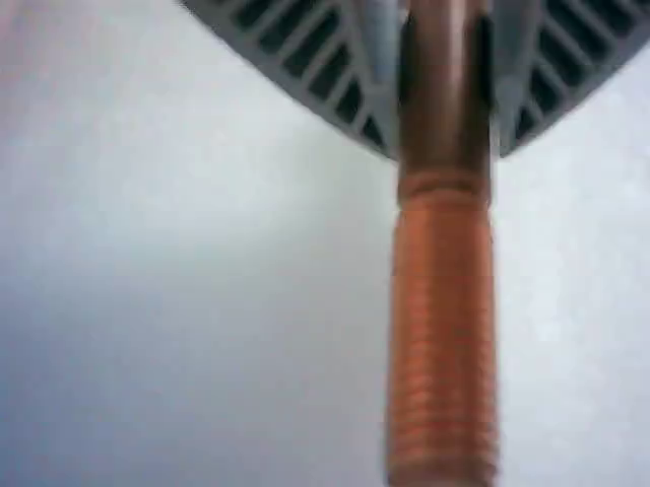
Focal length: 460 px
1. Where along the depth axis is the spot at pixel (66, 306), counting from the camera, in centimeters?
17.2 centimeters
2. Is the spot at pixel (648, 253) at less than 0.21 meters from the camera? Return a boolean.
True
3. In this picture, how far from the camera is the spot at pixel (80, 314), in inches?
6.8 inches
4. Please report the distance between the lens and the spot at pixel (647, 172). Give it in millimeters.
117 millimeters
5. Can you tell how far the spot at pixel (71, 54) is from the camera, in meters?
0.130 meters
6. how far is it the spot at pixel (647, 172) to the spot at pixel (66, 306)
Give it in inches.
7.4 inches
